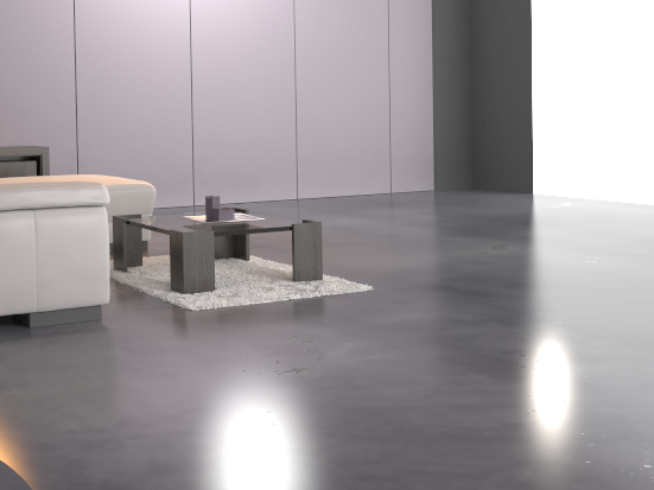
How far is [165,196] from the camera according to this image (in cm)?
868

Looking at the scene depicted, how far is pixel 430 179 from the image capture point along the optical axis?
10.1m

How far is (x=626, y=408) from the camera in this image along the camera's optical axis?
9.46 ft

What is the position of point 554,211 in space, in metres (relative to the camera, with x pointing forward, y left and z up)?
(8.00, -1.71, 0.26)

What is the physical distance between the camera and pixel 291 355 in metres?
3.51

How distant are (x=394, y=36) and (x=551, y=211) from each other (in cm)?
260

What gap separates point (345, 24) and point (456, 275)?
484 centimetres

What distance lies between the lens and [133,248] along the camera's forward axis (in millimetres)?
5363

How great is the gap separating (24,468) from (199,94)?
6.55m

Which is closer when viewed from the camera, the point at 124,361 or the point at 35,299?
the point at 124,361

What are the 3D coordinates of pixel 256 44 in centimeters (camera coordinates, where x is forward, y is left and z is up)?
(896, 60, 173)

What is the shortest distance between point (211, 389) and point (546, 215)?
5.09m

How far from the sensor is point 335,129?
946 cm

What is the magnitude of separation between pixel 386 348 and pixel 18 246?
1.41 meters

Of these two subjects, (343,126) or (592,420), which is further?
(343,126)

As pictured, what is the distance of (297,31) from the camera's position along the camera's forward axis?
915 cm

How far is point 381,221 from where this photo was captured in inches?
295

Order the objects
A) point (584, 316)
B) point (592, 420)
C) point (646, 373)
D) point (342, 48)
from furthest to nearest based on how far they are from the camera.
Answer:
point (342, 48) → point (584, 316) → point (646, 373) → point (592, 420)

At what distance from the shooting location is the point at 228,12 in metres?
8.79

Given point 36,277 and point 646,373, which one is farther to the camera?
point 36,277

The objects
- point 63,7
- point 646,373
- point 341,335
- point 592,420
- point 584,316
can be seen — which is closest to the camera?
point 592,420

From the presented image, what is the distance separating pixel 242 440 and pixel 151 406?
41 centimetres

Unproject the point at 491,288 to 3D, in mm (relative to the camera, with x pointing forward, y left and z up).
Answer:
(4718, -726, -189)
